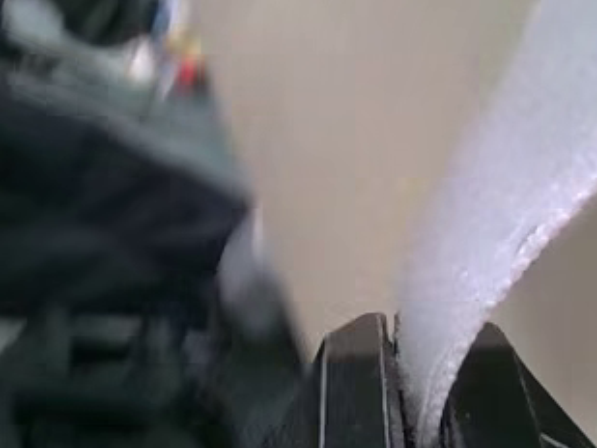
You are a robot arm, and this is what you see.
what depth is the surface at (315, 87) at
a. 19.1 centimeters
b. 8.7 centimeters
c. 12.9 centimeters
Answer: a
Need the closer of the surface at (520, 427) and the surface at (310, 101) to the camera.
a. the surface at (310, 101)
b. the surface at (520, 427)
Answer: b
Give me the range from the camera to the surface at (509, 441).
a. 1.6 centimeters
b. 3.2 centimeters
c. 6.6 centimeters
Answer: c
